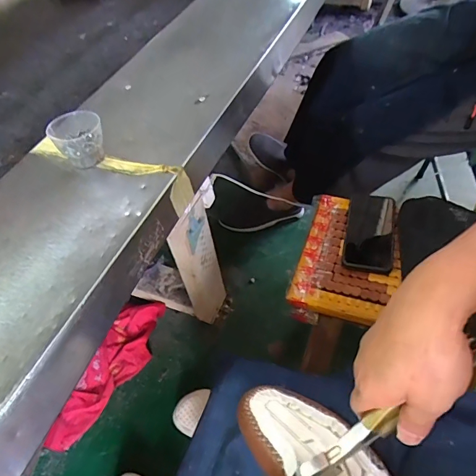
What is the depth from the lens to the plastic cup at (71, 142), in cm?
50.7
